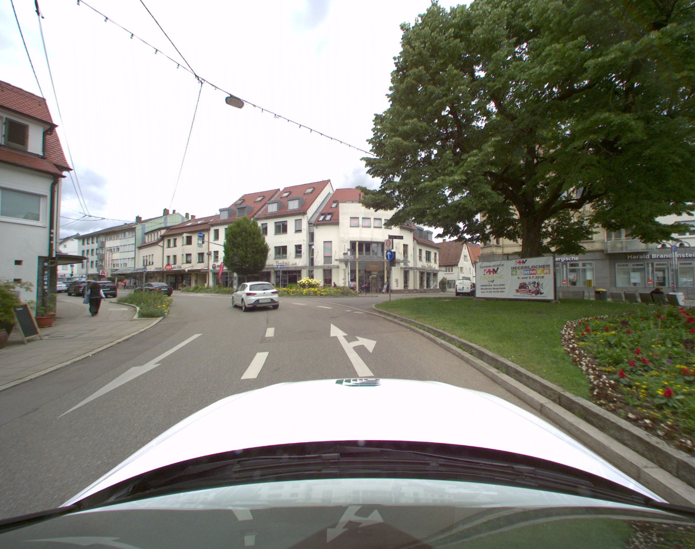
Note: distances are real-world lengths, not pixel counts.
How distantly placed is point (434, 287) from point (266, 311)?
3397cm

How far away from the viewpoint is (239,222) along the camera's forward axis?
101 feet

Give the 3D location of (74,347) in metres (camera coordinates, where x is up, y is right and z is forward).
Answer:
(-1.81, -6.83, 6.92)

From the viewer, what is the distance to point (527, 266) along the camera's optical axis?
11542 millimetres

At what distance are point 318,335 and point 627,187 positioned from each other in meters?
11.3

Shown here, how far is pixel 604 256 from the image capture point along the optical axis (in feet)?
72.2

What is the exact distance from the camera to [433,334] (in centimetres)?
662

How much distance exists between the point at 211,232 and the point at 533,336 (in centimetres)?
4367

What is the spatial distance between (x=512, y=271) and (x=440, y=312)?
17.0ft

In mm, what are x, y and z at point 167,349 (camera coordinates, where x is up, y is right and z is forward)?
(-1764, -4283, 6538)

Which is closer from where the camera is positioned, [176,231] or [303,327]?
[303,327]

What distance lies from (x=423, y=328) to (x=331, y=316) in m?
4.49

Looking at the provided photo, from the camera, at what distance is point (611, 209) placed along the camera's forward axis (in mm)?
9111

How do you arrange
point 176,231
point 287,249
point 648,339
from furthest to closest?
point 176,231
point 287,249
point 648,339

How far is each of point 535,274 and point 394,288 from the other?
22397 millimetres

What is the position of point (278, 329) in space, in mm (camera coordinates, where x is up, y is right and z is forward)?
(-1664, -2093, 8284)

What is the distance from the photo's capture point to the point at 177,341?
734cm

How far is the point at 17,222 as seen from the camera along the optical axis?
9.57 metres

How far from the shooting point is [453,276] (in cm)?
4815

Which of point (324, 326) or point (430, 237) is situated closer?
point (324, 326)

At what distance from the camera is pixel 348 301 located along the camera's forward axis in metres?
18.2

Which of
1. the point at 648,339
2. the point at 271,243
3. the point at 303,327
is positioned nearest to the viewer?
the point at 648,339

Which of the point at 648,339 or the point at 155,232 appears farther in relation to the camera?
the point at 155,232
